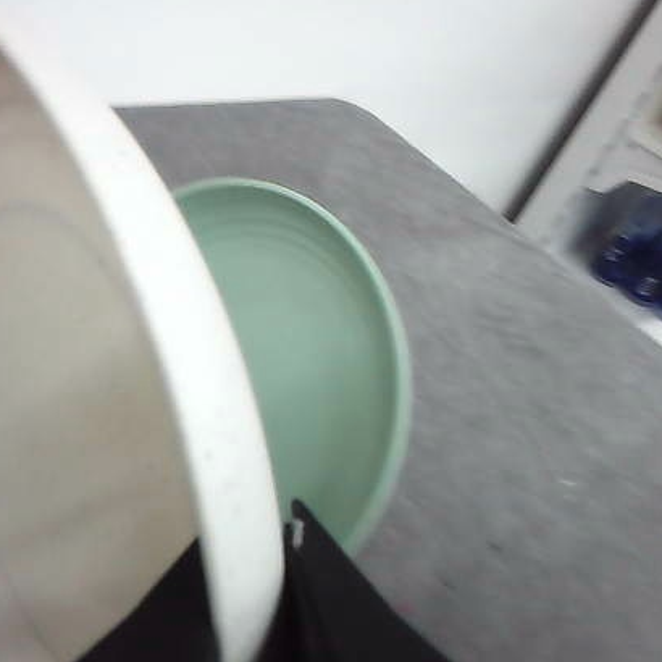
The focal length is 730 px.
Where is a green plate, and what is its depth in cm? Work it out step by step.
Position in the image: (310, 304)
Edge pixels: (263, 183), (375, 521)
Span in pixels = √((375 - 263)² + (521 - 183)²) = 356 px
Real span ≈ 16.1 cm
Distance = focal length × real span / span in pixels = 730 × 16.1 / 356 = 33.0 cm
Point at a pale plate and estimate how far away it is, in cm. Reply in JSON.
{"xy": [44, 414], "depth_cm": 18.0}
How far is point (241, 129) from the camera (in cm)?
78.4
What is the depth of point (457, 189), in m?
0.859
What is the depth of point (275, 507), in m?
0.093
